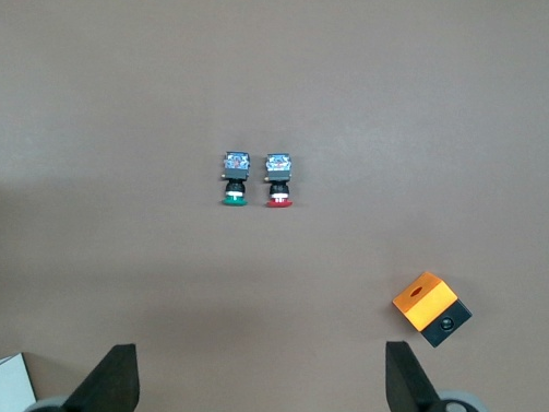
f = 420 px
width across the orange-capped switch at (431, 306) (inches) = 3.4
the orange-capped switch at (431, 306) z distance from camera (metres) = 0.584
